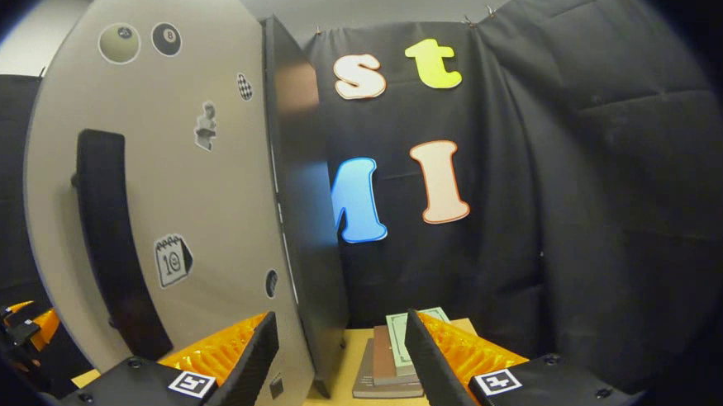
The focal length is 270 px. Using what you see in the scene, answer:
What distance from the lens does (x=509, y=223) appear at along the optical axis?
782 millimetres

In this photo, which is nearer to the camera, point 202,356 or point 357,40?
point 202,356

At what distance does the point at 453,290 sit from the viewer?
2.731 feet

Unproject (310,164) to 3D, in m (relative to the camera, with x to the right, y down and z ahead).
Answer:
(-0.107, -0.092, 0.541)

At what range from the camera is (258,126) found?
0.345m

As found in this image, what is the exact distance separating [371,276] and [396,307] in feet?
0.522

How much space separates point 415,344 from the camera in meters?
0.123

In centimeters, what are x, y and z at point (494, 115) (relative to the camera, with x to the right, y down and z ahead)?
(47.6, -34.7, 80.1)

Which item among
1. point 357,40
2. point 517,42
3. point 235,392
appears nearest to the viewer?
point 235,392

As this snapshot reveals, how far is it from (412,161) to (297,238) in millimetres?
570

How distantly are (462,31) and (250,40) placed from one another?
986 mm

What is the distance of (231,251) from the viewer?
0.825ft

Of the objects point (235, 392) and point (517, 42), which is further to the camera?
point (517, 42)

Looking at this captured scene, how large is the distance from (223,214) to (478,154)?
0.828 m

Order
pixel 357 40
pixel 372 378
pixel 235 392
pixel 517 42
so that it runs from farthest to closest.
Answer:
pixel 357 40 > pixel 517 42 > pixel 372 378 > pixel 235 392

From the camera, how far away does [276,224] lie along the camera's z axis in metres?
0.375

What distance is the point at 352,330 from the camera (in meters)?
0.792

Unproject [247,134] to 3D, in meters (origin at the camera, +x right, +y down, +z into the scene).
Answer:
(-0.148, -0.104, 0.312)

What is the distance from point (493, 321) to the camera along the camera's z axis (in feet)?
2.613

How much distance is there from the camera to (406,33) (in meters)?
0.887

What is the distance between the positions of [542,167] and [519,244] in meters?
0.299

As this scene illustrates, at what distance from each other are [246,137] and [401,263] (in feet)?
2.257
